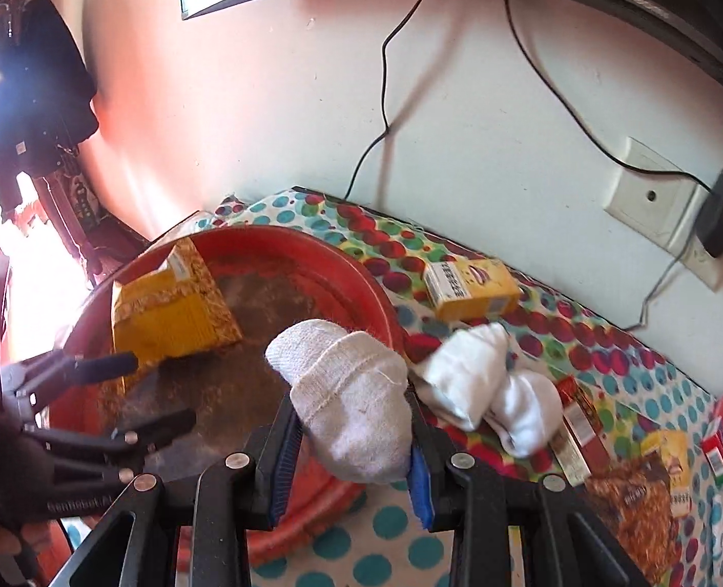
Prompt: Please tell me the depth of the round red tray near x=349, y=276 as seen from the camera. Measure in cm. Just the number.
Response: 29

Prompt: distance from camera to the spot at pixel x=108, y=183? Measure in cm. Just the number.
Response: 118

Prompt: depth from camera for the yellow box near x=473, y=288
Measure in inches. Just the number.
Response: 11

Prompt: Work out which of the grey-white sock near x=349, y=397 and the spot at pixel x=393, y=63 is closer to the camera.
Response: grey-white sock near x=349, y=397

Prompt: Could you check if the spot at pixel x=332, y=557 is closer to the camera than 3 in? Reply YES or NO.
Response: NO

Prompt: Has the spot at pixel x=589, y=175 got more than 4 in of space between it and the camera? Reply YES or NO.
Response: YES

